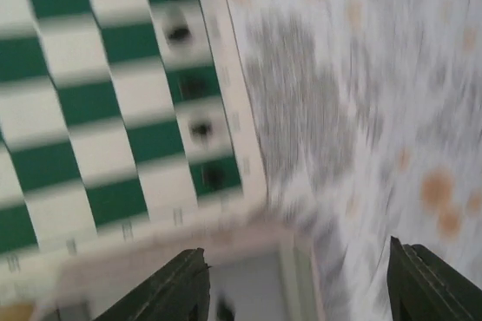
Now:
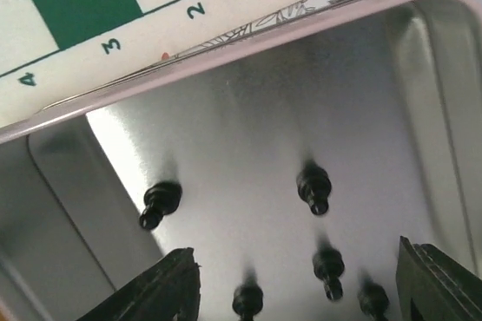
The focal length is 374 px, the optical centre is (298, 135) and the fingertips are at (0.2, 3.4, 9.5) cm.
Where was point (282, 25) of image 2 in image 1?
[222, 234]
